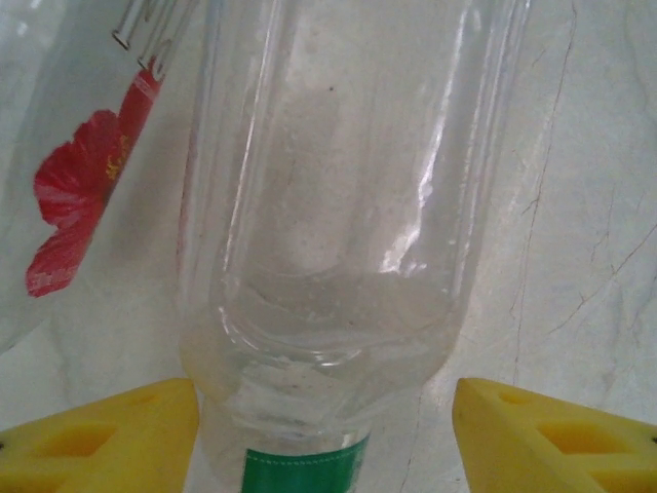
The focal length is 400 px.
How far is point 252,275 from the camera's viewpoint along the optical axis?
119 mm

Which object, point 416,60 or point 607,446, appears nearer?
point 607,446

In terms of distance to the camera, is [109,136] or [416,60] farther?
[416,60]

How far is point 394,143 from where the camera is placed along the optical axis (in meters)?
0.123

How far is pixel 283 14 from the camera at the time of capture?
11.4 centimetres

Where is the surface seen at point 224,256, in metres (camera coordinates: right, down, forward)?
(-0.029, 0.002, 0.117)

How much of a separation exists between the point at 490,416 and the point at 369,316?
52 mm

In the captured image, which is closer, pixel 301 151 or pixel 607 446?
pixel 607 446

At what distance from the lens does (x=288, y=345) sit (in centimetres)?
11.8

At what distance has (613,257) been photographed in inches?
5.40

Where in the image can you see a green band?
(303, 471)

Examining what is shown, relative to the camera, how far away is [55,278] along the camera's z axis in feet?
0.285

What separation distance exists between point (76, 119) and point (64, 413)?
0.052 metres

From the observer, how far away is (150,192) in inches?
4.48

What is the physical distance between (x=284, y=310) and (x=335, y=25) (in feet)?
0.279

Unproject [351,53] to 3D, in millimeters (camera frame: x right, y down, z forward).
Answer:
(9, -57, 118)

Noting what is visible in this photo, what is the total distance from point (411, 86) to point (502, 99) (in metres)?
0.030

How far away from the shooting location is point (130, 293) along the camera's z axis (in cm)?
11.6
